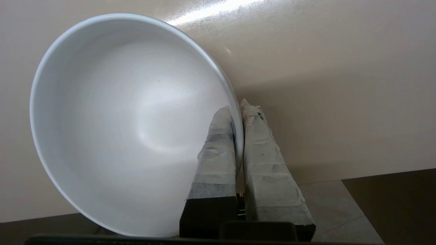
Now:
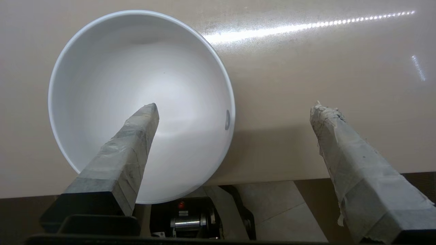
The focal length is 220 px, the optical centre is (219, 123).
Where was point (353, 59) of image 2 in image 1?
[392, 32]
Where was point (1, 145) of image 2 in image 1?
[17, 170]
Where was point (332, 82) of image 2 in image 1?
[365, 66]
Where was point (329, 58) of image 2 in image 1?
[359, 35]
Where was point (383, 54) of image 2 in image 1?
out of view
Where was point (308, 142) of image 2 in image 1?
[337, 139]
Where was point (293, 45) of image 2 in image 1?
[311, 25]
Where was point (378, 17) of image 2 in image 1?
out of view
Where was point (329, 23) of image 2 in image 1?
out of view
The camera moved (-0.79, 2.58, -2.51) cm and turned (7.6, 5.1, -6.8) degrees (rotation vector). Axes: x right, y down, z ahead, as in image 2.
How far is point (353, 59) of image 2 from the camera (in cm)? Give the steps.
Same point in image 1: (392, 32)
Lens distortion: small
Without the rotation = (392, 32) rotated by (-7.6, -5.1, 6.8) degrees = (364, 87)
Parallax in y = 87 - 59 = 28 px
Pixels from centre = 87 - 123 = -36 px
Depth = (focal length · move down - pixels from centre · move ahead) / parallax = (220 · 2.58 - (-36) · (-2.51)) / 28 = (567.6 - 90.36) / 28 = 477.24 / 28 = 17.0 cm
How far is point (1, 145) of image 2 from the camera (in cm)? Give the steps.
Same point in image 1: (17, 170)
Lens distortion: small
Without the rotation = (17, 170) rotated by (-7.6, -5.1, 6.8) degrees = (-37, 179)
Parallax in x = -37 - 1 = -38 px
Pixels from centre = -37 - 219 = -256 px
Depth = (focal length · move right - pixels from centre · move ahead) / parallax = (220 · (-0.79) - (-256) · (-2.51)) / (-38) = (-173.8 - 642.56) / (-38) = -816.36 / (-38) = 21.5 cm
